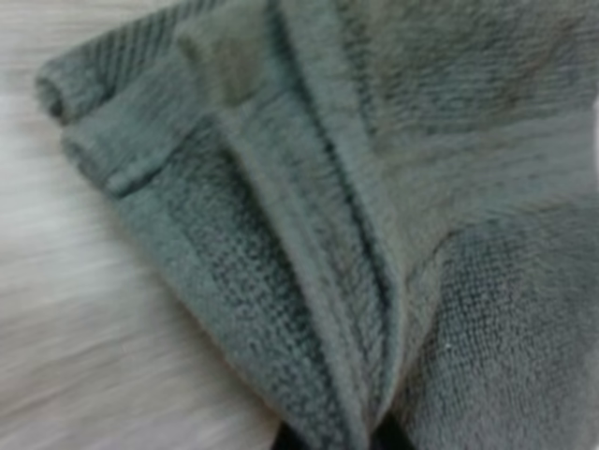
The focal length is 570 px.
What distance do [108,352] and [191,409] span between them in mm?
23

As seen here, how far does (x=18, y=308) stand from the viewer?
0.109 metres

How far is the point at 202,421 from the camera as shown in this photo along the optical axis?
0.129 m

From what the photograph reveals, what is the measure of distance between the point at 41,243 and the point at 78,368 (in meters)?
0.026

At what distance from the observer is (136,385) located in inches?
4.77

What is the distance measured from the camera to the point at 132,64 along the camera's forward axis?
0.118 m

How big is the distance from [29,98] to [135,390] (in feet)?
0.203

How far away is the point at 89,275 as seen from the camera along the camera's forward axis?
0.115 metres

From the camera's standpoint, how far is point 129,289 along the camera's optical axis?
11.9 centimetres

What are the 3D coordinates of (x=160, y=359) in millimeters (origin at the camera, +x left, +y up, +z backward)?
(33, -27, -123)

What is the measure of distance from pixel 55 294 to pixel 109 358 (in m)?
0.017

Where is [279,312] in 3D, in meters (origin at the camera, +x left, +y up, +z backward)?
(0.007, -0.016, -0.115)

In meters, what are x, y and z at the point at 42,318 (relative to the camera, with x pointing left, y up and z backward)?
(0.052, -0.016, -0.111)

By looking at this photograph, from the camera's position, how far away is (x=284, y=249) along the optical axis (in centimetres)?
12.2

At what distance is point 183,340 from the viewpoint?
12.6 centimetres

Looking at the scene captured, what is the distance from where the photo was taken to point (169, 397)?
12.5cm

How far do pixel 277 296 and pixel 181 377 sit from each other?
0.099ft
